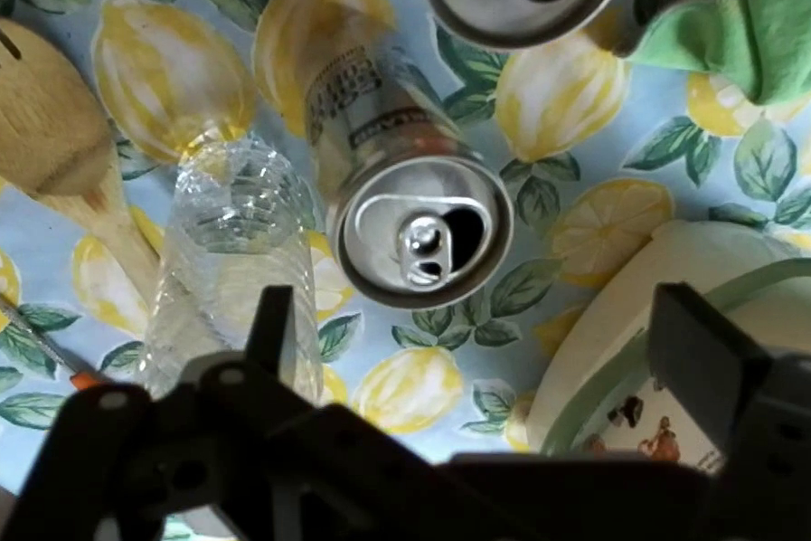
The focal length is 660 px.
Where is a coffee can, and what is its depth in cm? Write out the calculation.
Pixel: (418, 200)
Edges: (328, 229), (458, 130)
Size in pixels = √((458 − 328)² + (229 − 130)²) = 163 px
True size ≈ 4.8 cm
Depth = focal length × true size / size in pixels = 660 × 4.8 / 163 = 19.4 cm
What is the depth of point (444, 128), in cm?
20.0
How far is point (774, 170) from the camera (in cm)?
39.4
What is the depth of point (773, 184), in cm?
40.0
